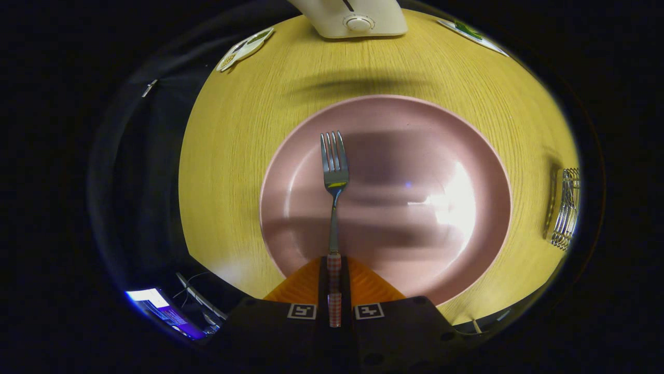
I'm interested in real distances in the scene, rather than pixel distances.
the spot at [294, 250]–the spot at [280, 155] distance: 0.105 m
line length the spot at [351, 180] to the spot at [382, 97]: 0.083 m
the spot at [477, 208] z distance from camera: 0.104 m
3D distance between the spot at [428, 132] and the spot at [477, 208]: 0.083 m
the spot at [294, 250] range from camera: 0.159 m
